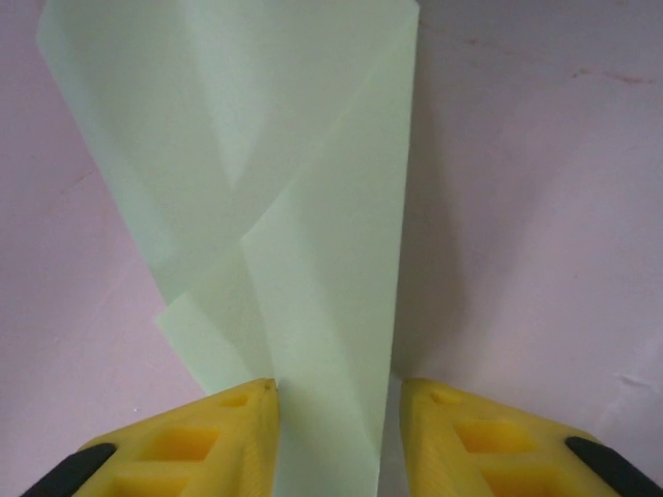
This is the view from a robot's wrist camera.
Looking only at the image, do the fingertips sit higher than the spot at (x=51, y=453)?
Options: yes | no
yes

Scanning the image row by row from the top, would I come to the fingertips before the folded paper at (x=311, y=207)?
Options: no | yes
no

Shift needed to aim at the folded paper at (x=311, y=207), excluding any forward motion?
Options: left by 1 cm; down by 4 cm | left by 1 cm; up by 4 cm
left by 1 cm; up by 4 cm

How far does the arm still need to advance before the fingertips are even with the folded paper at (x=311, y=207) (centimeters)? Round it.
3 cm

